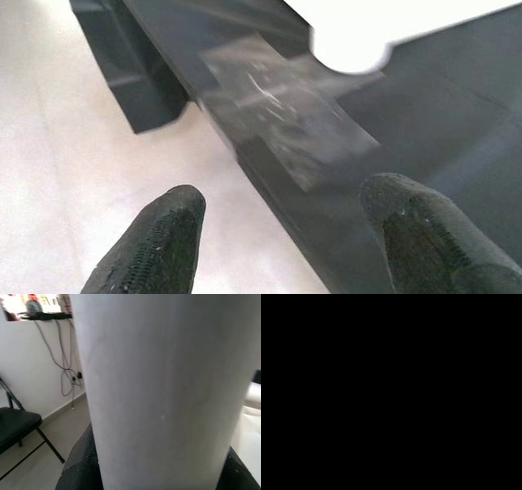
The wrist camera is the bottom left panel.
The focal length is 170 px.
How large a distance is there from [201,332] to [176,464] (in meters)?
0.040

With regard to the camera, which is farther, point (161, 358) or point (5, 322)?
point (5, 322)

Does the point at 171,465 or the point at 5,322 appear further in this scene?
the point at 5,322

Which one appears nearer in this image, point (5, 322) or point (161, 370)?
point (161, 370)

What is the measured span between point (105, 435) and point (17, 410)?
3.352 ft

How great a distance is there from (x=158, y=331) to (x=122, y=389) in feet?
0.057

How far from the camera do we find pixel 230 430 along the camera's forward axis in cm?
5.5

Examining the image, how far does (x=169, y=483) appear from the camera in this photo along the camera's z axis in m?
0.056

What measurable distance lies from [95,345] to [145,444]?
1.27 inches

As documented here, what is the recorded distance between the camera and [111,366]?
1.70 inches

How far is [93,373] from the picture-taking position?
47mm

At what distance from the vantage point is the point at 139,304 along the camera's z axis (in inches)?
1.42

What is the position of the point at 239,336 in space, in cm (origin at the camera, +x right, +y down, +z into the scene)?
(2.6, -1.3, 3.9)

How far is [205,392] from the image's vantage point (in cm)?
4.3

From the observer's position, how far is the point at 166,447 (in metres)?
0.050

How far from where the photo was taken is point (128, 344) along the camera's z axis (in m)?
0.040

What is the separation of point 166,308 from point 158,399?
0.022m

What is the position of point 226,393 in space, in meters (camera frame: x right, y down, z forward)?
(0.026, 0.000, 0.045)

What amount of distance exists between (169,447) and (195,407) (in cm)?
1.5

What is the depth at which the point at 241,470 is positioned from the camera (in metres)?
0.063

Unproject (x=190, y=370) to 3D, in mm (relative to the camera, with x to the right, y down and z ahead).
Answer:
(14, -5, 40)
